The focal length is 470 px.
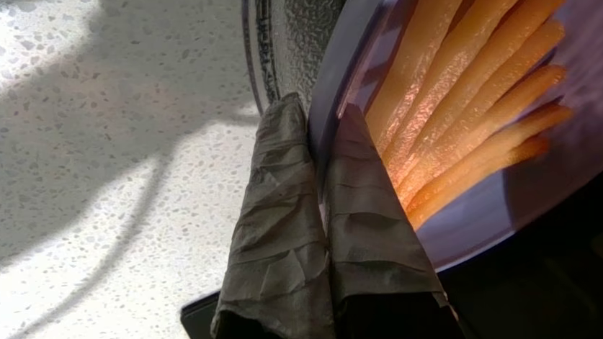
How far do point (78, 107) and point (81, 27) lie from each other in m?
0.035

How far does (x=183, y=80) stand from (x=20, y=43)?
2.52 inches

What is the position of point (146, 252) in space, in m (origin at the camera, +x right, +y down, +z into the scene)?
(-0.088, 0.047, 0.263)

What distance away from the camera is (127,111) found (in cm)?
19.6

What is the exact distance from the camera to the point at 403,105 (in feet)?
0.485

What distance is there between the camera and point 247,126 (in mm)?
233

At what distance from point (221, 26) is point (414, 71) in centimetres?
8.7

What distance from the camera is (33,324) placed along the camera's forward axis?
26.0 centimetres

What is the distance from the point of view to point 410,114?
0.498 feet

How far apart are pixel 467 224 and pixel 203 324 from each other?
19.6 centimetres

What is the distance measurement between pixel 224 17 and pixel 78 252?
0.472ft

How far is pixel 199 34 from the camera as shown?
0.188 meters

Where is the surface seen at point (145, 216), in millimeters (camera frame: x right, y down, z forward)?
(-82, 24, 243)

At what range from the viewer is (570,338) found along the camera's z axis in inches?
8.62

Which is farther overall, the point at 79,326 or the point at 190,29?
the point at 79,326

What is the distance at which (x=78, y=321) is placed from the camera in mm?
277

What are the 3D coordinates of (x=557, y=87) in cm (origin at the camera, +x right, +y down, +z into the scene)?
(10.3, -3.4, 19.7)

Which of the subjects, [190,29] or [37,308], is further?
[37,308]

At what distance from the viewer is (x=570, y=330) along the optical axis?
22.1cm

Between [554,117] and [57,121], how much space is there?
20.8 cm
